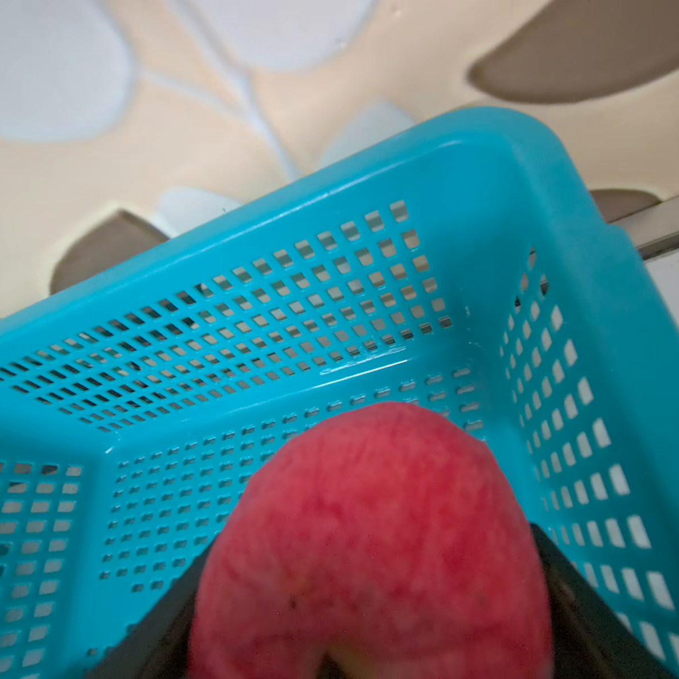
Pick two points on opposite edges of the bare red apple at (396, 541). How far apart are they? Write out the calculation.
True size ~ 6.0 cm
Endpoints: (216, 541), (532, 541)
Size in the image = 532 - 216 = 316 px
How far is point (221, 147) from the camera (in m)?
0.148
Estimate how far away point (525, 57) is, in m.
0.139
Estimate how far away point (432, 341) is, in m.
0.205
